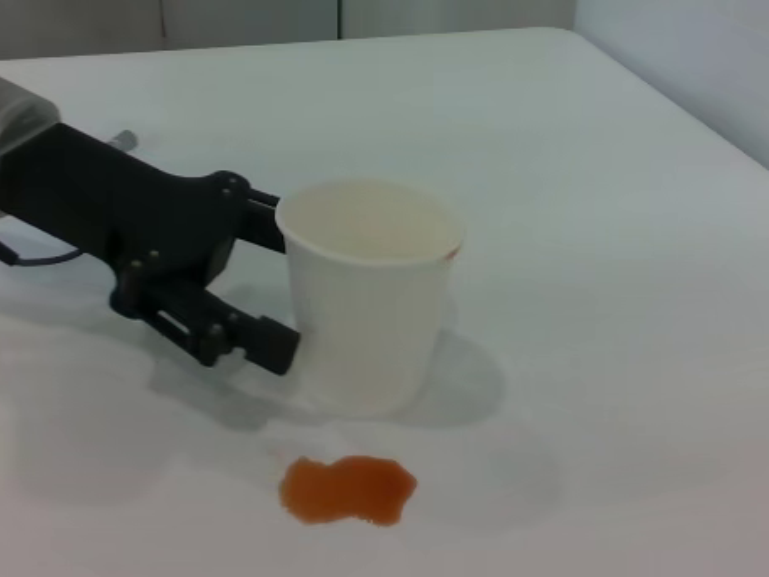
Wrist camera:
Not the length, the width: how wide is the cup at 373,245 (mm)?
Approximately 61 millimetres.
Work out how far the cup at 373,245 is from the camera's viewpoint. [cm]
Looks like 42.9 centimetres.
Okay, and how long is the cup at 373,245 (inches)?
3.8 inches end to end.
